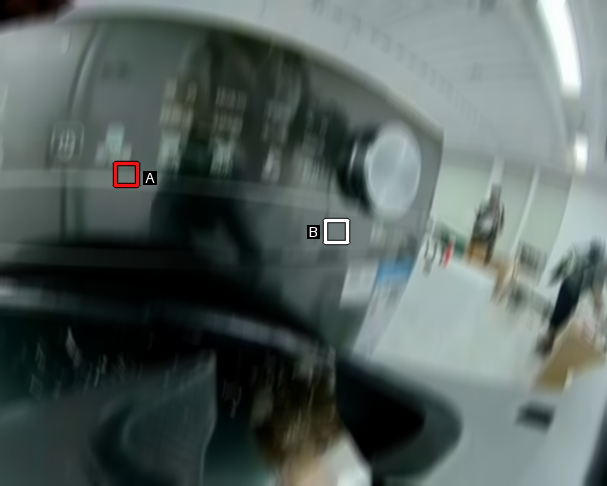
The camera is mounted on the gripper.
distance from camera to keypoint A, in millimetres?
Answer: 92 mm
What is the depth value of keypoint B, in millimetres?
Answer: 167 mm
